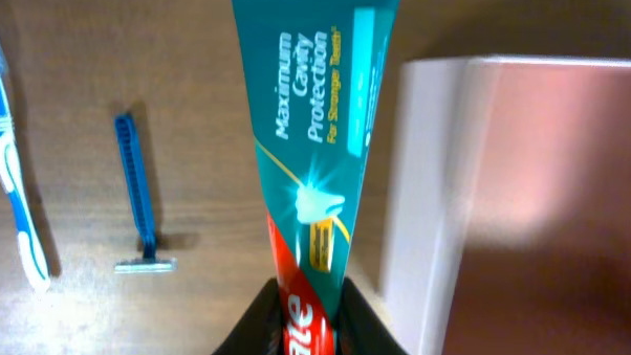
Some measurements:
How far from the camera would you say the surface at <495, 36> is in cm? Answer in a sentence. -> In camera coordinates, the surface at <495, 36> has a depth of 22.8 cm.
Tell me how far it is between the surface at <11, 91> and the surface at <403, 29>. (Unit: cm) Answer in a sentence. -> The surface at <11, 91> and the surface at <403, 29> are 26.1 cm apart.
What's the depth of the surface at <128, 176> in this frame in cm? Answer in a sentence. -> Measured from the camera, the surface at <128, 176> is 23.7 cm away.
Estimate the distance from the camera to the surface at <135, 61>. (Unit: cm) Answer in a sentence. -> In this image, the depth of the surface at <135, 61> is roughly 21.9 cm.
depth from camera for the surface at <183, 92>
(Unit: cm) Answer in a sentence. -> Relative to the camera, the surface at <183, 92> sits at a depth of 22.7 cm.
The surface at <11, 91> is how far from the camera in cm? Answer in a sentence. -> From the viewpoint of this photo, the surface at <11, 91> is 22.0 cm away.
